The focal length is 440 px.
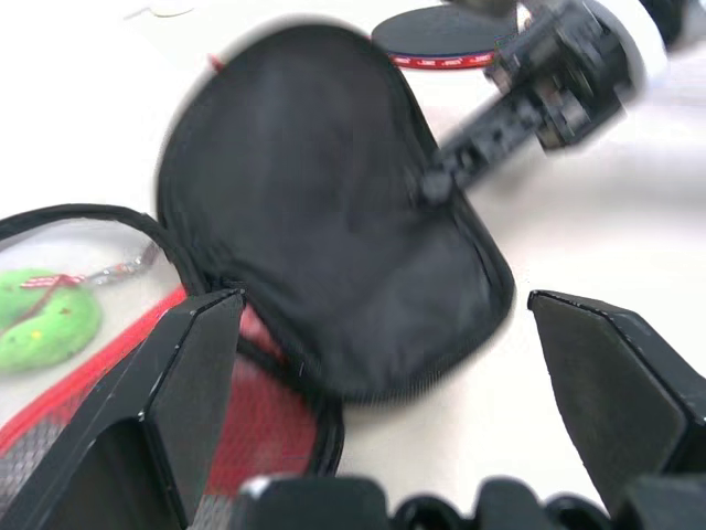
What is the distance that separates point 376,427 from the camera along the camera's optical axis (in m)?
0.18

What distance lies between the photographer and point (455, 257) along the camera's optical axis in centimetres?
21.1

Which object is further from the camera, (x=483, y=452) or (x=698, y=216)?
(x=698, y=216)

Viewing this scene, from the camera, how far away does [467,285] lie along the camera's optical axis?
203 millimetres

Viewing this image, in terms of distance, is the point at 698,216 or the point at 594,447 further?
the point at 698,216

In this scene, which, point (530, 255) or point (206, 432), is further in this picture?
point (530, 255)

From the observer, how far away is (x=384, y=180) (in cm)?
22.2

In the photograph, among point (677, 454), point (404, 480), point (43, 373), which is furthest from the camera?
point (43, 373)

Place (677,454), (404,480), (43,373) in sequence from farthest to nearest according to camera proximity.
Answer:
1. (43,373)
2. (404,480)
3. (677,454)

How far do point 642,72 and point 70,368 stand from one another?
0.29m

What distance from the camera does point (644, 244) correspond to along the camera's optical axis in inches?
9.05

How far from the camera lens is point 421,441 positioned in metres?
0.17

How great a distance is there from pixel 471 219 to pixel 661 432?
16.7cm

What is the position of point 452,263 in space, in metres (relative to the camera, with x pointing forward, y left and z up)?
(0.209, -0.048, 0.003)

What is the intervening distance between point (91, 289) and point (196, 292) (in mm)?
97

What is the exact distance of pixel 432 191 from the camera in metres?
0.21

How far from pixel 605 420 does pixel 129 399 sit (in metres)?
0.08

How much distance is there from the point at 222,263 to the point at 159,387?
137mm

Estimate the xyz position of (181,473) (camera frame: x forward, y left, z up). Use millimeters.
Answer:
(66, 26, -31)

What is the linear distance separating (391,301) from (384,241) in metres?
0.03

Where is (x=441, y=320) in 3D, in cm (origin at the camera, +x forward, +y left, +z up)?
(19.3, -3.9, -2.3)

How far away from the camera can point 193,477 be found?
0.233 feet

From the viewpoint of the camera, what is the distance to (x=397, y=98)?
0.762ft
